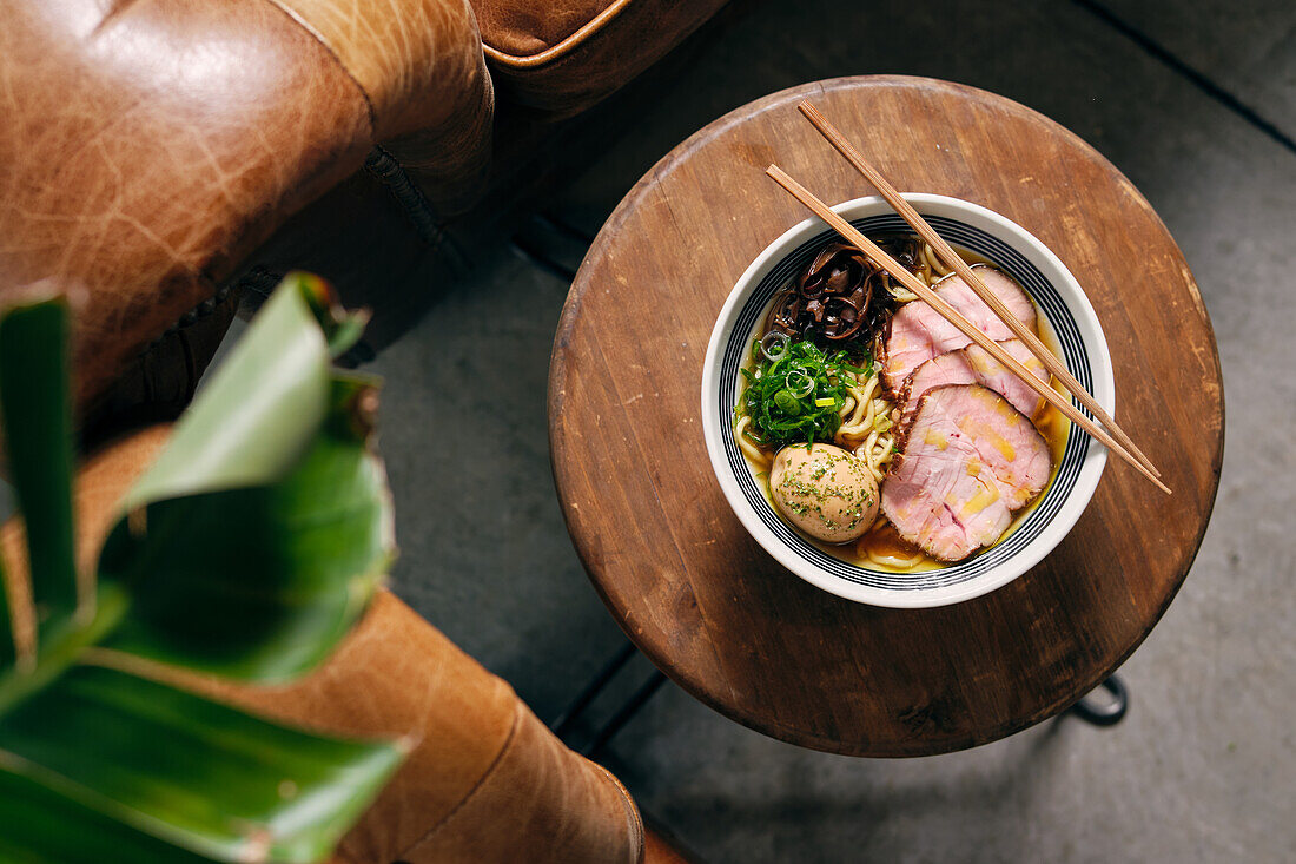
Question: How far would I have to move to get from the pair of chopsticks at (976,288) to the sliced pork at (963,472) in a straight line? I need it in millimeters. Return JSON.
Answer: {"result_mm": 85}

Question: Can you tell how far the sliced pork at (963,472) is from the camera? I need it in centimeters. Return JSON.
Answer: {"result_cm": 51.3}

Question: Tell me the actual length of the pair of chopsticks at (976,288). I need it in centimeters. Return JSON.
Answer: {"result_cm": 24.1}

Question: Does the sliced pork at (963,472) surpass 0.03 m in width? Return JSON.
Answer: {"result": true}

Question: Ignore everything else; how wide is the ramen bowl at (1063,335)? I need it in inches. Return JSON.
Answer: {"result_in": 7.3}

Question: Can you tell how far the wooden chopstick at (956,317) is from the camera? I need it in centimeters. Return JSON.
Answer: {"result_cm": 50.6}

